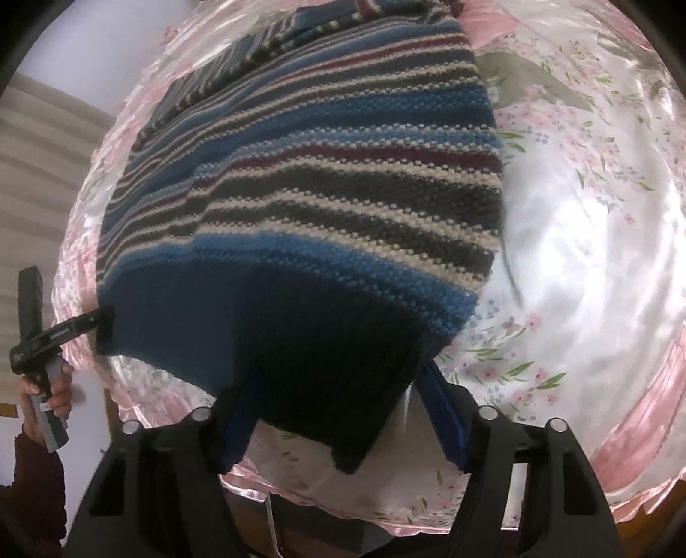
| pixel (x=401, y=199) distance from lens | 0.111 m. |
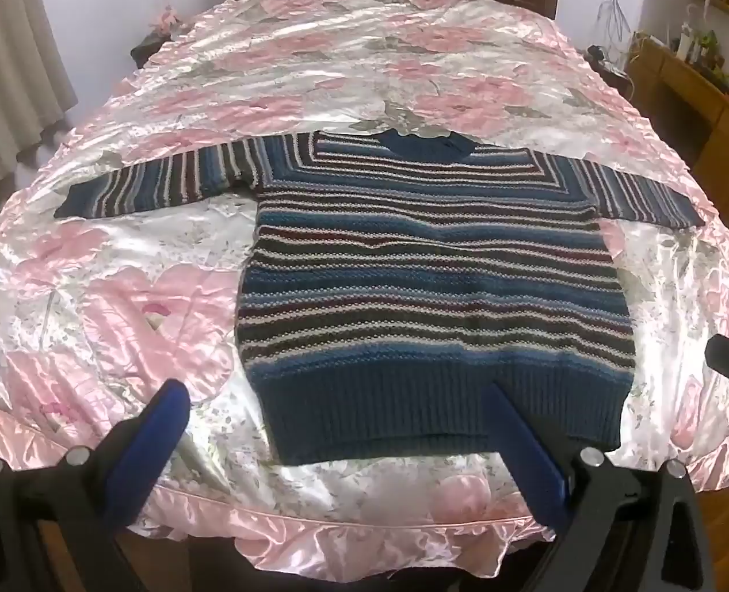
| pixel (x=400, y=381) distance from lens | 0.336 m. |
